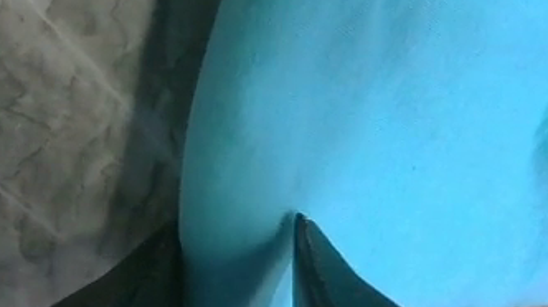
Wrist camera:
(1) would 90 millimetres of forward travel leave the gripper short of the turquoise cloth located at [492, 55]
a: Yes
b: No
Solution: b
(2) How far left or right should I steer the arm to line up with the turquoise cloth?
a: right by 62 millimetres
b: left by 62 millimetres
Solution: a
